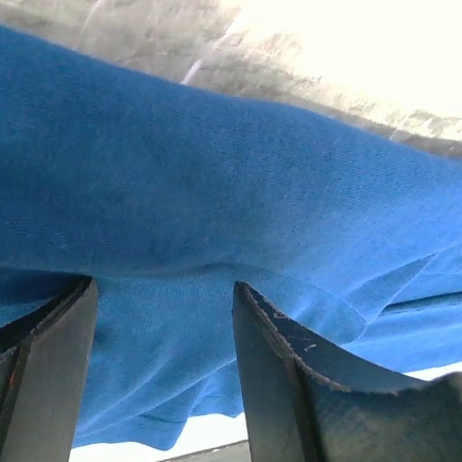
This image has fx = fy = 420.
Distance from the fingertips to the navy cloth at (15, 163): 0.079 m.
